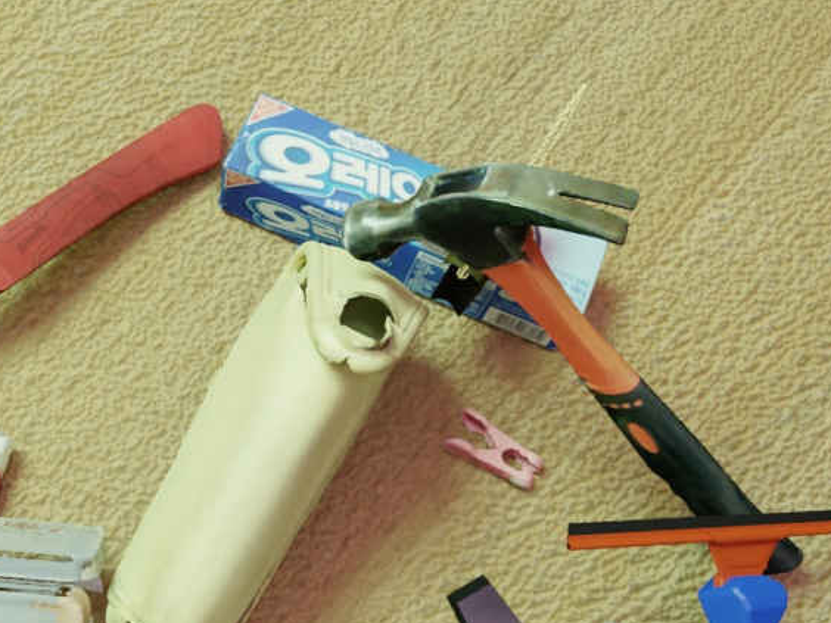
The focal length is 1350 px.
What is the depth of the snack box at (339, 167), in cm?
80.0
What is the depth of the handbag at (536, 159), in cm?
67.9
